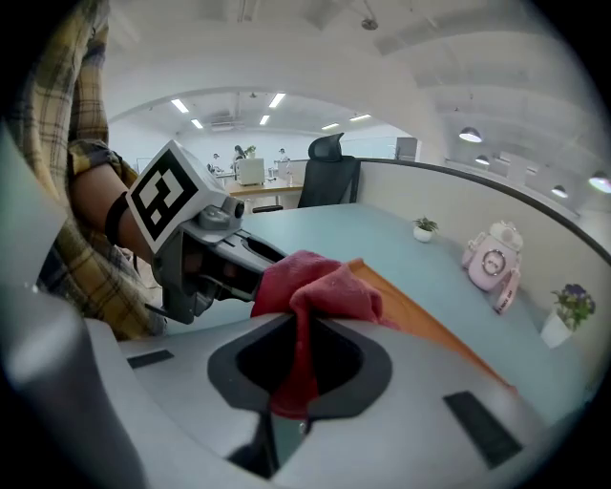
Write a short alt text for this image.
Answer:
Two grippers handling a red cloth at an office desk.
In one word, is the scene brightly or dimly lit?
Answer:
Brightly
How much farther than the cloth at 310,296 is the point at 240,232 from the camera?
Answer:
about 5.3 cm
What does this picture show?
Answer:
A fisheye view from a gripper shows a red cloth held over a pale blue-green desk, with a person in a plaid shirt holding another gripper device on the left and an office in the background.
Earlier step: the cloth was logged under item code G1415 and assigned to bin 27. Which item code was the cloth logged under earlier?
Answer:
Item code G1415
